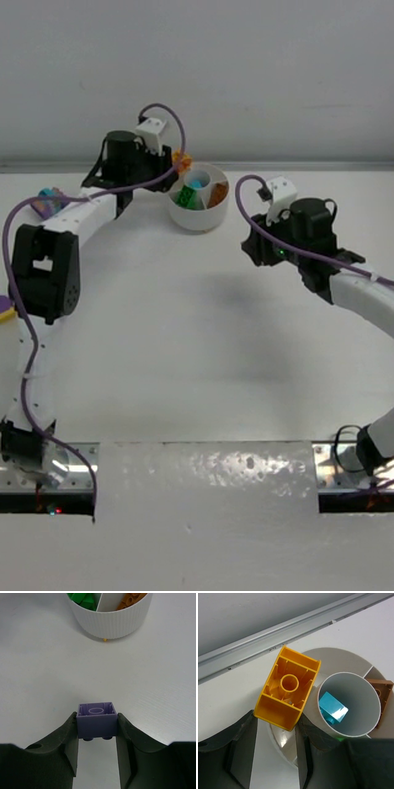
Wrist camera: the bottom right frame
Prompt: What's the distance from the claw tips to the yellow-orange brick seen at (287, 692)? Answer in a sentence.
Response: The separation between the fingertips and the yellow-orange brick seen at (287, 692) measures 3.3 cm.

